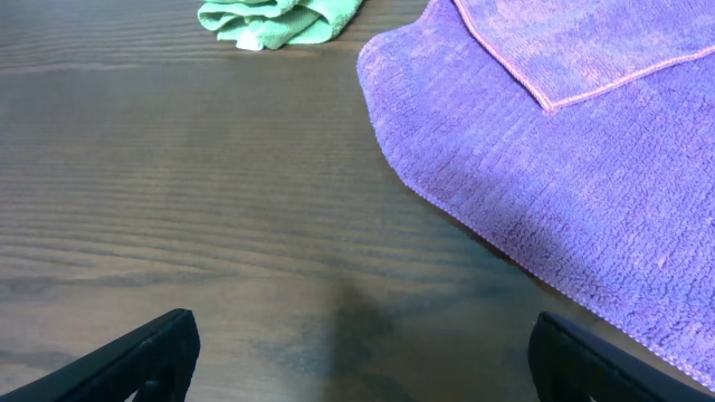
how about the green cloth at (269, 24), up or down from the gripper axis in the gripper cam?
up

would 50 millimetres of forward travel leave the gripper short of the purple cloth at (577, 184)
Yes.

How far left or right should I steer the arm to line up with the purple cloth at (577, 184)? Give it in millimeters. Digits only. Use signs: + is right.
120

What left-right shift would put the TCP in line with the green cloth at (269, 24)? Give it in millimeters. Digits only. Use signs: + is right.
-71

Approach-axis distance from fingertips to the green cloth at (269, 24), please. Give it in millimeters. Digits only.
245

